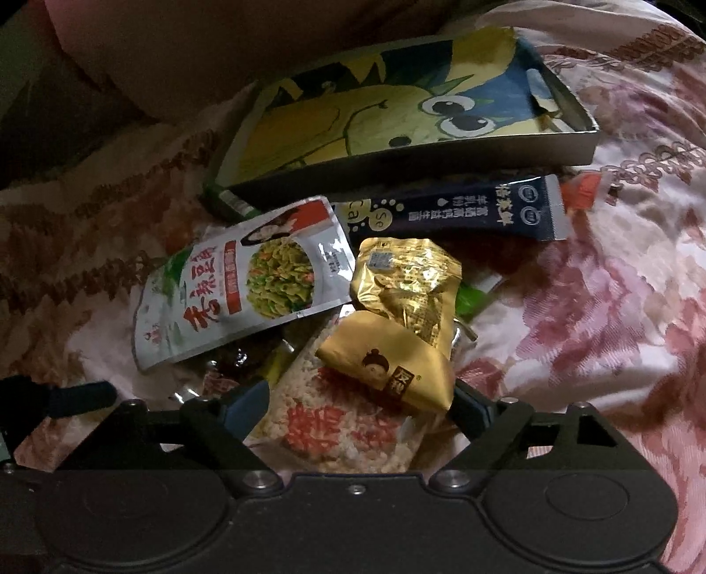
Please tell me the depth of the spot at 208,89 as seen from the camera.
The spot at 208,89 is at a depth of 0.511 m.
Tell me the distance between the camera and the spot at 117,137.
The range from the camera to the spot at 117,137 is 0.512 m.
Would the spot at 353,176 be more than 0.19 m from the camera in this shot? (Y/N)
Y
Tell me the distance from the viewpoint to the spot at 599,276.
In this image, the depth of the spot at 599,276 is roughly 0.159 m.
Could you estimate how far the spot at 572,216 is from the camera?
The distance between the lens and the spot at 572,216 is 0.188 m.
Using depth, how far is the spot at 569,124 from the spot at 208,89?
The vector from the spot at 569,124 to the spot at 208,89 has a length of 0.632 m.
